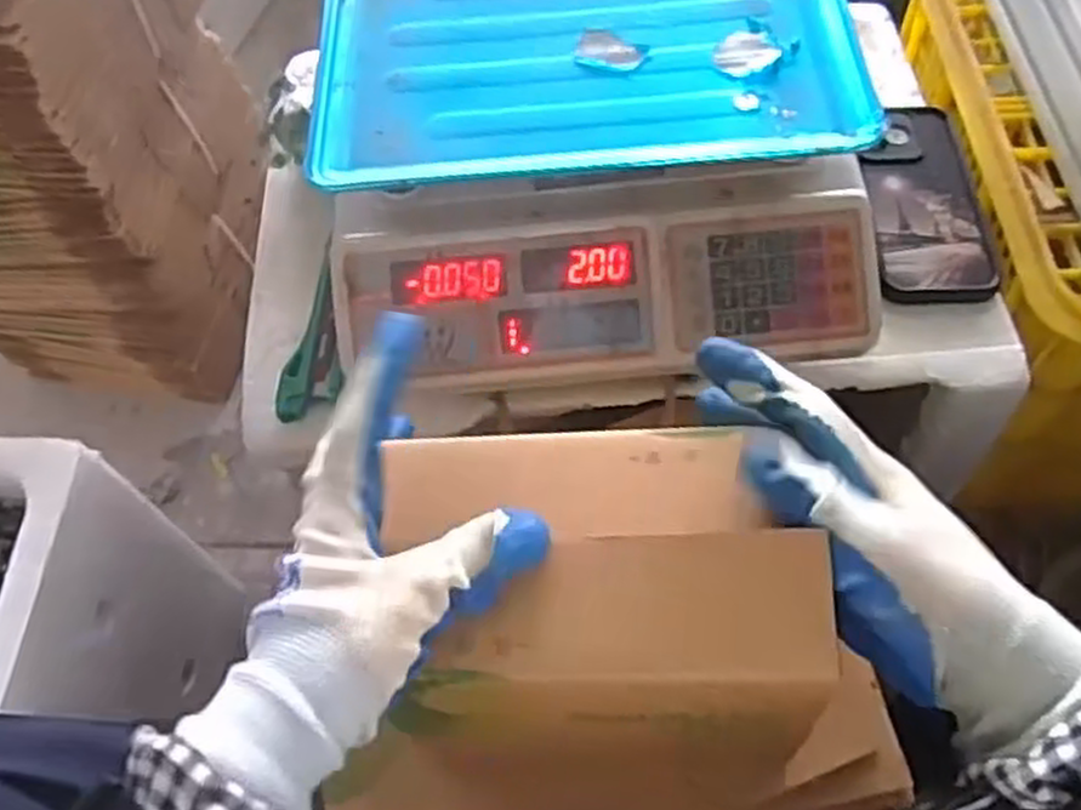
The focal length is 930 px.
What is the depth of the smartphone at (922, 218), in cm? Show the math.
Edge pixels: (913, 107), (947, 303)
Physical span across the line of sight ≈ 14.0 cm
Span in the image = sqrt((947 - 913)^2 + (303 - 107)^2) = 199 px
Distance from the camera = focal length * physical span / span in the image = 930 * 14.0 / 199 = 65.4 cm
